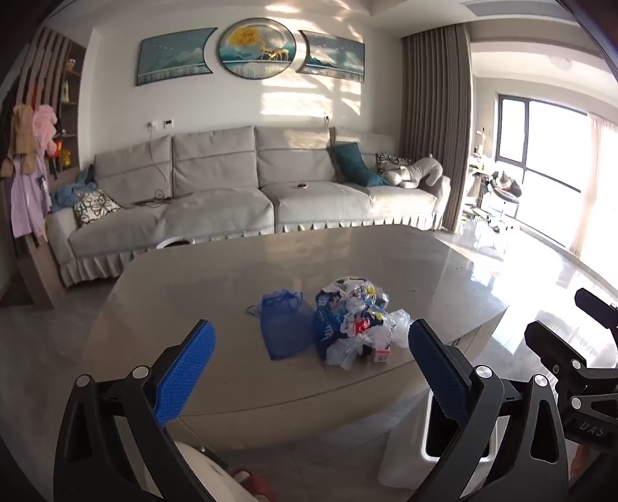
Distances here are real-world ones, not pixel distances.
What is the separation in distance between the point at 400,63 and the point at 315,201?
7.911ft

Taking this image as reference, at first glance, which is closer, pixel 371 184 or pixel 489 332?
pixel 489 332

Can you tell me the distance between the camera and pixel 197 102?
5.417 ft

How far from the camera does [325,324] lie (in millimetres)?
430

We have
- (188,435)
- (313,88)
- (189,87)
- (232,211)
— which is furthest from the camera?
(313,88)

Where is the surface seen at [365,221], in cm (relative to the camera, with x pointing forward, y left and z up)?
(176.8, -42.8, 29.0)

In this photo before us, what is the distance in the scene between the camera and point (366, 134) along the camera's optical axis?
7.265 ft

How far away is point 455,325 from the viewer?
47.3 centimetres

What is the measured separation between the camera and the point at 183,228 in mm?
1269

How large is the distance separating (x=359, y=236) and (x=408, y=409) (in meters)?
0.68

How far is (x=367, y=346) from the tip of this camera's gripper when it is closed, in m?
0.32

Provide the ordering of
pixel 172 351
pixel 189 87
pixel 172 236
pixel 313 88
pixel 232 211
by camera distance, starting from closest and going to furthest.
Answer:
pixel 172 351
pixel 172 236
pixel 232 211
pixel 189 87
pixel 313 88

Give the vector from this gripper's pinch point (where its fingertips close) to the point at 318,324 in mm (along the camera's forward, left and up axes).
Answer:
(326, -17, -93)

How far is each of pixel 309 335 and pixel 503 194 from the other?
3.51 meters

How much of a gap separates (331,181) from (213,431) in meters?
2.11

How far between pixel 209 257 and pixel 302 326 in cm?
42.8

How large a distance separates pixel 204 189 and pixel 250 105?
0.94 metres

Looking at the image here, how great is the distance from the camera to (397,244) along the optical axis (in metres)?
0.87

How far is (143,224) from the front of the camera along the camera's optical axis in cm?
117.7

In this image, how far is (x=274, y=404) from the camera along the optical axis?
323 mm

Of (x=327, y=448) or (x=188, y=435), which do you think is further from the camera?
(x=327, y=448)

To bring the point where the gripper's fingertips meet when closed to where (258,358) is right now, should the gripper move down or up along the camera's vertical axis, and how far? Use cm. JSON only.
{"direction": "down", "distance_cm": 14.8}

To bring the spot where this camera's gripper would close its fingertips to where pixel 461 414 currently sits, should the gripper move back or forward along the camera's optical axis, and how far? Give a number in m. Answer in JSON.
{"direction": "back", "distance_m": 0.075}

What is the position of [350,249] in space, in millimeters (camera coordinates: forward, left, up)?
(816, -141, 33)

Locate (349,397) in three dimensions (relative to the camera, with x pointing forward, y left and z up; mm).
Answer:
(380, -73, -254)

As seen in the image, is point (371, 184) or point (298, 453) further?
point (371, 184)

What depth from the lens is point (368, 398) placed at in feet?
1.35
